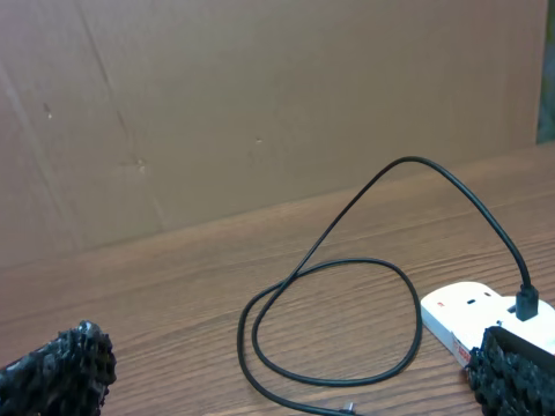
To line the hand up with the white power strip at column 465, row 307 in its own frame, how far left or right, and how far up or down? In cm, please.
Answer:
13.8 centimeters to the right / 13.5 centimeters down
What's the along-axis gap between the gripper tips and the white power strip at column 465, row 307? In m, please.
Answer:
0.177 meters
